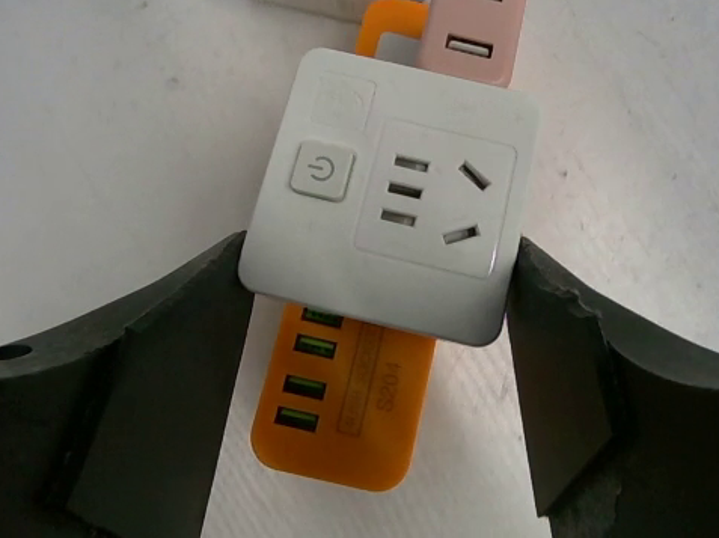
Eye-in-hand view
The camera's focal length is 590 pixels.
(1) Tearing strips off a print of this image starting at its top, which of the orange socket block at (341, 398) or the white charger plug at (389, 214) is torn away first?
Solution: the white charger plug
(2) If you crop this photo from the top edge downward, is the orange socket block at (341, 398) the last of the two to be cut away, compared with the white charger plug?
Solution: yes
